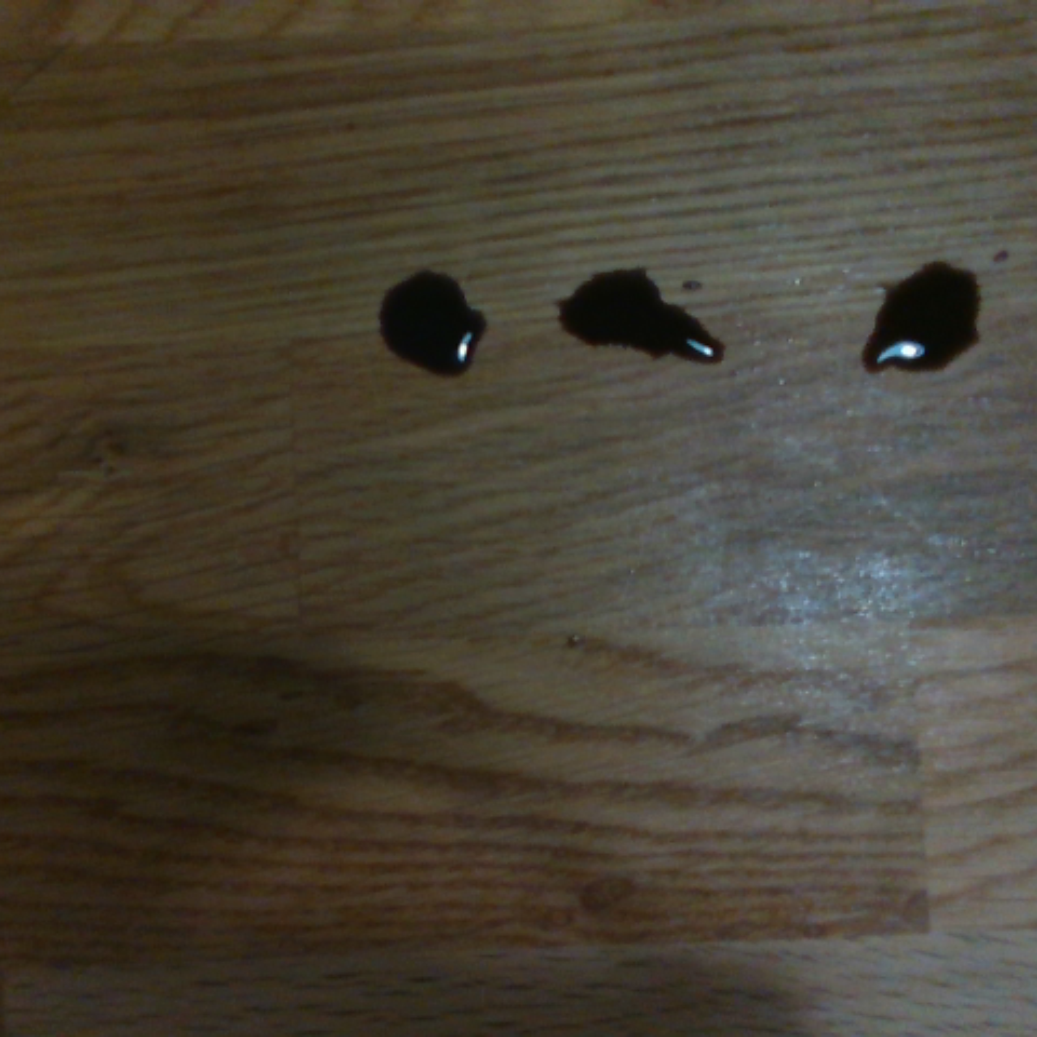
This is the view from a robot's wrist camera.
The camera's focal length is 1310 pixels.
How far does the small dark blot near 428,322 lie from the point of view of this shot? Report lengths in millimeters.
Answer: 208
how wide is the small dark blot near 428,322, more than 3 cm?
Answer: No
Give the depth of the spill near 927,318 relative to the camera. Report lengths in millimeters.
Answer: 208
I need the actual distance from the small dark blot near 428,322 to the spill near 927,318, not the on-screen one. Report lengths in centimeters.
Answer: 8
